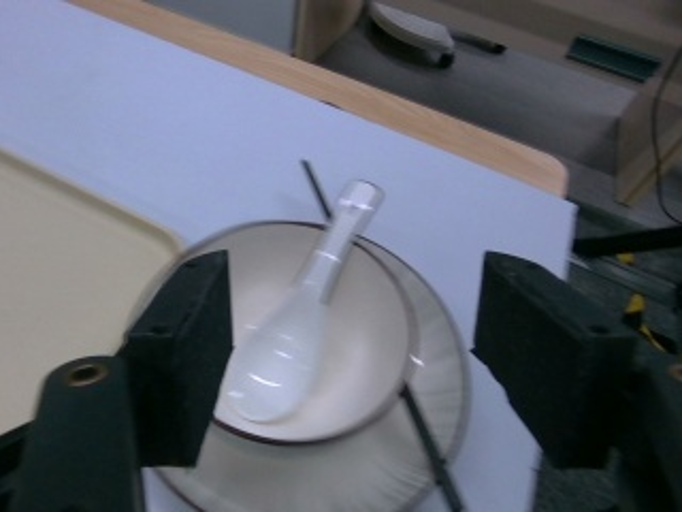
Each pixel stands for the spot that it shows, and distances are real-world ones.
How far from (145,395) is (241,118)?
0.373 meters

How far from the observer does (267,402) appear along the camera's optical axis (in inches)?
8.59

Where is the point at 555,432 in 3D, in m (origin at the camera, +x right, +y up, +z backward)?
(0.034, -0.028, -0.076)

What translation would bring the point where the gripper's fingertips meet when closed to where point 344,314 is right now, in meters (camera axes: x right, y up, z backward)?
(-0.001, -0.023, -0.123)

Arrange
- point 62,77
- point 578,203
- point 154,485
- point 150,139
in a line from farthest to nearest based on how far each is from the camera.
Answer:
1. point 578,203
2. point 62,77
3. point 150,139
4. point 154,485

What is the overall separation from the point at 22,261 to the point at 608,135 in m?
1.846

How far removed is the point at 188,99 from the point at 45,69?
0.135 meters

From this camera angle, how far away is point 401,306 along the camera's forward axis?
0.725 feet

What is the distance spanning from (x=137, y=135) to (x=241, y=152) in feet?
0.284

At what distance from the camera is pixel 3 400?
222 millimetres

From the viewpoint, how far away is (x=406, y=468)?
0.231 m

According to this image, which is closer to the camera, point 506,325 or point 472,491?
point 506,325

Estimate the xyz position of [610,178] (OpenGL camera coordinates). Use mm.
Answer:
(848, 246, -1505)

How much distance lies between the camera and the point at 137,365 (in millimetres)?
67

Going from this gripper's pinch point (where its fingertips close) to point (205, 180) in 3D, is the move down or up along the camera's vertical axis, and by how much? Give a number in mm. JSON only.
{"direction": "up", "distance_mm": 64}

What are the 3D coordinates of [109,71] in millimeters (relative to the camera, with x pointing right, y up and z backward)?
(-218, 174, -421)

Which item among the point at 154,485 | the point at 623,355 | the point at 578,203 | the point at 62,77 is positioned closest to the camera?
the point at 623,355

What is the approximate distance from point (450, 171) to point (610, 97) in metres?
1.813

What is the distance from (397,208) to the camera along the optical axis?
1.203ft

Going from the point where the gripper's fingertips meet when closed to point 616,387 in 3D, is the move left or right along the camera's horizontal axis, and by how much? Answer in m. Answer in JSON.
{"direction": "right", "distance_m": 0.039}

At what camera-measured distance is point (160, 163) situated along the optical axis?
35.3 centimetres

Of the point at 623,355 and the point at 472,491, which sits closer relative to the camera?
the point at 623,355

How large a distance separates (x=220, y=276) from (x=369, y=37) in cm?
195.5

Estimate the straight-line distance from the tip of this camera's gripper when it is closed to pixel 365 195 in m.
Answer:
0.135

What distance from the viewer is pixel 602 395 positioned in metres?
0.071

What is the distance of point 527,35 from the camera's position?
124.4cm
